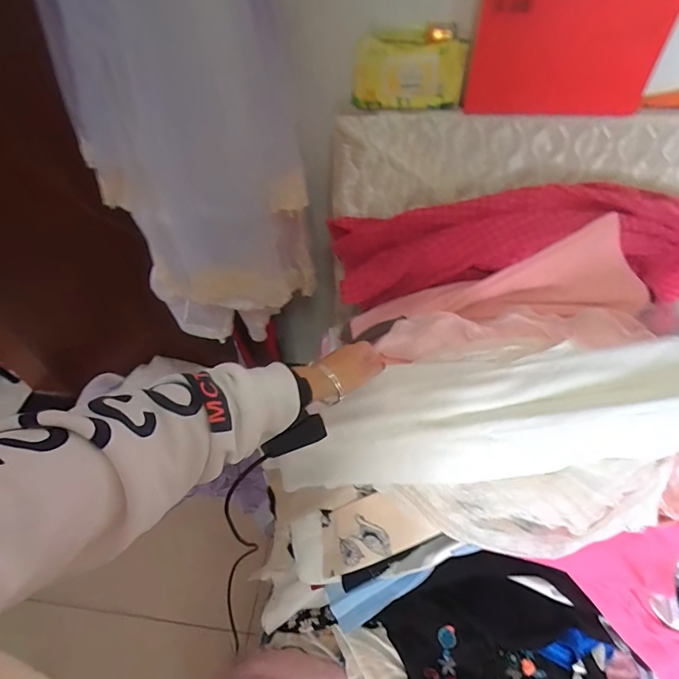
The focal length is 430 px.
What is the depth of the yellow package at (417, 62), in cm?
74.1
